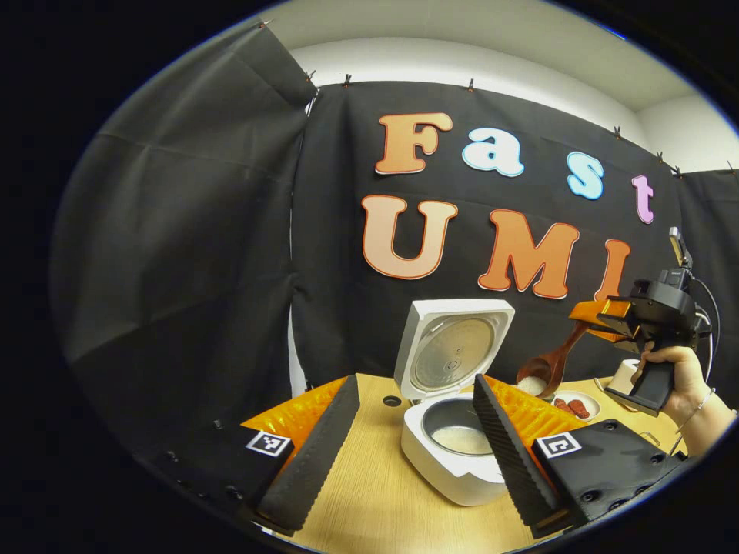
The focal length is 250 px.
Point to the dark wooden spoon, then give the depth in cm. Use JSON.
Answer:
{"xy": [548, 367], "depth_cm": 25.2}

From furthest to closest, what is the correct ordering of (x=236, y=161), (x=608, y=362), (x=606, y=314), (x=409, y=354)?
1. (x=608, y=362)
2. (x=236, y=161)
3. (x=409, y=354)
4. (x=606, y=314)

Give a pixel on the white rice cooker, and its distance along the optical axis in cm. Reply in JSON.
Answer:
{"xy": [455, 454], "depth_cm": 30.1}

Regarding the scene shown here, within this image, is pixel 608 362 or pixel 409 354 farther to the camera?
pixel 608 362

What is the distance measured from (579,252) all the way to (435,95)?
918 mm

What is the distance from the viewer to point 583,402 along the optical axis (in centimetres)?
47.7

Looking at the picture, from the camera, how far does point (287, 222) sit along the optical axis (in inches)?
35.52

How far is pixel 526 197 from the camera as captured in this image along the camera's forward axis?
2.274ft

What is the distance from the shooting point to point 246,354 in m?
0.710

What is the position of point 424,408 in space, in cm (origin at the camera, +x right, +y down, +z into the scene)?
(9.9, 30.2, 42.4)

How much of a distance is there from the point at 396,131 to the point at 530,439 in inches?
39.73

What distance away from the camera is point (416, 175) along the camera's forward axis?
791 millimetres

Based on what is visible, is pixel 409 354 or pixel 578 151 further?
pixel 578 151

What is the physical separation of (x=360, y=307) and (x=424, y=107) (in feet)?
3.119

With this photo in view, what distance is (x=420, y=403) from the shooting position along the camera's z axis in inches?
17.87

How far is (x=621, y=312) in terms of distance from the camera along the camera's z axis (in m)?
0.147

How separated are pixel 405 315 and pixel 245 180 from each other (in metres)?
0.750

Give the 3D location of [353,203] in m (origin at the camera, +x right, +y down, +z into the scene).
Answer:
(-0.067, -0.311, 0.889)

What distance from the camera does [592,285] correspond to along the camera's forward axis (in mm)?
649
